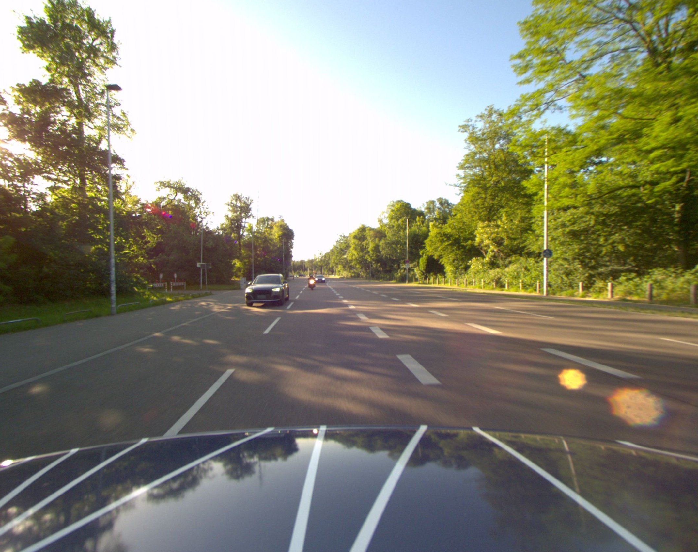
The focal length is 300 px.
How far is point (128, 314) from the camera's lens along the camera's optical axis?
43.9 ft

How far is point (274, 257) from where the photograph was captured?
214 ft

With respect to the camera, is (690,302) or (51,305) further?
(51,305)

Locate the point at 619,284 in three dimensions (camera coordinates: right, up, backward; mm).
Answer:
(14054, -459, -16921)

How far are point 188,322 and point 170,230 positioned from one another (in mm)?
33564

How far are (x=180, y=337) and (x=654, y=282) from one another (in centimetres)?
2038

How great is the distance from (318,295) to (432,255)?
24140mm

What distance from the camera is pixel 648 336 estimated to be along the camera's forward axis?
769 centimetres

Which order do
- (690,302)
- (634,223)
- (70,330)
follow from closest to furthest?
1. (70,330)
2. (690,302)
3. (634,223)

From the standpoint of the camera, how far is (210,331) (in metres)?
8.88

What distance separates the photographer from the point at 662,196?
16679mm

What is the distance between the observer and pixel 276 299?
1480cm

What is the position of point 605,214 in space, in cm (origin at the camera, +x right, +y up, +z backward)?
(1527, 367, -1934)

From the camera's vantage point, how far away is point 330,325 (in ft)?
31.0

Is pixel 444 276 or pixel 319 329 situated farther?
pixel 444 276

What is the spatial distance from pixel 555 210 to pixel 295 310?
19573 millimetres

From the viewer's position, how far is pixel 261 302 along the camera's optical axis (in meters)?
14.3

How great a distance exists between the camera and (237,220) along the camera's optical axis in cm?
7646

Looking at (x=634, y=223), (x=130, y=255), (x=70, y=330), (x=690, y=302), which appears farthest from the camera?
(x=130, y=255)

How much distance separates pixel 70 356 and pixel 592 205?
82.7ft

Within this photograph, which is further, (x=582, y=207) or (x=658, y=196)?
(x=582, y=207)

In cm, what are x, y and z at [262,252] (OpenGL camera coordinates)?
(-1816, 473, -6031)

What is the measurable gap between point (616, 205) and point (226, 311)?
21935 mm
